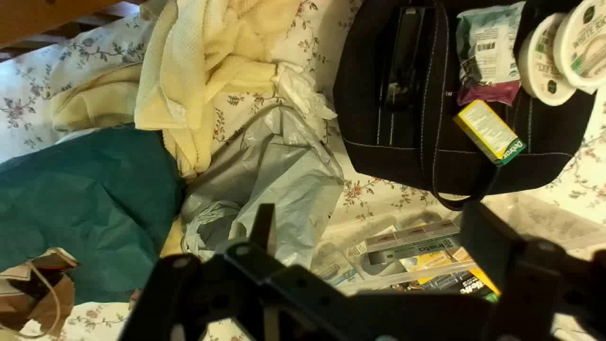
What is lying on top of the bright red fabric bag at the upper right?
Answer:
The fabric bag there is black, not red, and it has a packet, a small yellow and green box and two round tubs on it.
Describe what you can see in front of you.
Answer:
Assorted items are spread over a pale fabric with a floral pattern, including a dark green bag or cloth on the left, a pale yellow cloth and a crumpled grey plastic bag. On the right, a black fabric bag has a packet, a small yellow and green box and two round white-lidded tubs resting on it, with a clear container of small items below. My dark gripper covers part of the bottom of the view.
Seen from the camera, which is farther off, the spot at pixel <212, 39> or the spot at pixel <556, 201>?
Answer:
spot at pixel <556, 201>
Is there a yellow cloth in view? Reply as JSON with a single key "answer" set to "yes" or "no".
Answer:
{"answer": "yes"}
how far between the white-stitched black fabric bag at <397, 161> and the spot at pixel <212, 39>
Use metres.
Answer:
0.333
